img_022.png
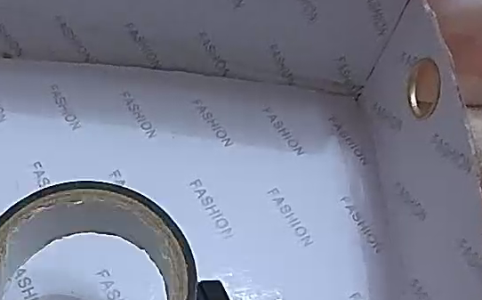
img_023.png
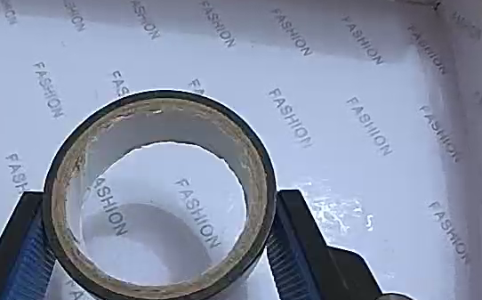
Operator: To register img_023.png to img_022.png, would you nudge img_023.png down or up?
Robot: Down
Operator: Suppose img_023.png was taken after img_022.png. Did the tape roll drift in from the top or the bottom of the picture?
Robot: The bottom
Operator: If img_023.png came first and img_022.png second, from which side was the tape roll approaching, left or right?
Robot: Right
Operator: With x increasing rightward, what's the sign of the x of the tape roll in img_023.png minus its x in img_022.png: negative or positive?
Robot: Positive
